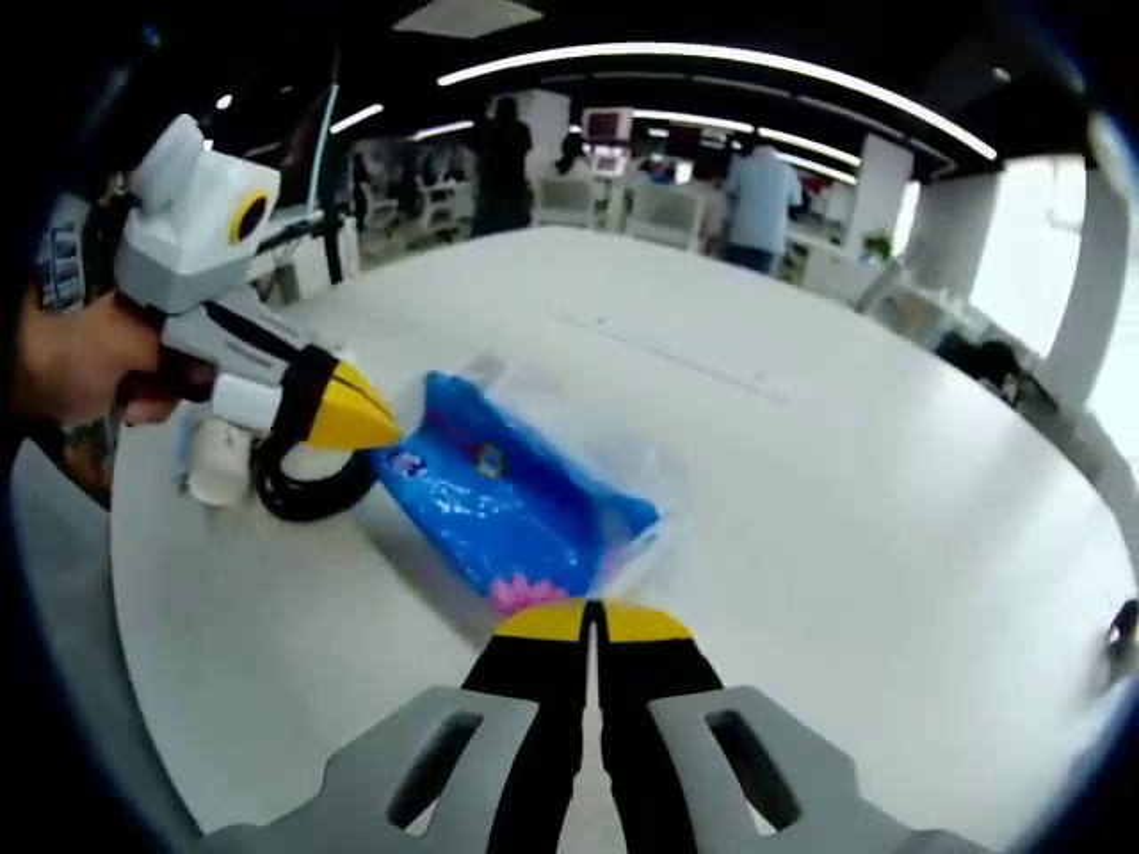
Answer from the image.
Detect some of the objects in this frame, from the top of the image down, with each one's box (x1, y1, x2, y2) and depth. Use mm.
- computer monitor: [582, 109, 634, 144], 2579 mm
- computer monitor: [664, 126, 710, 160], 2417 mm
- computer monitor: [591, 144, 628, 178], 2812 mm
- white chair: [532, 176, 598, 230], 2462 mm
- white chair: [625, 183, 705, 253], 2161 mm
- white chair: [418, 183, 457, 235], 3271 mm
- white chair: [363, 185, 397, 233], 3434 mm
- green potted plant: [863, 230, 892, 263], 2204 mm
- white chair: [852, 258, 906, 315], 1326 mm
- blue plastic bag: [372, 372, 660, 614], 159 mm
- black cable coil: [251, 436, 376, 523], 194 mm
- pink flower: [489, 571, 568, 616], 134 mm

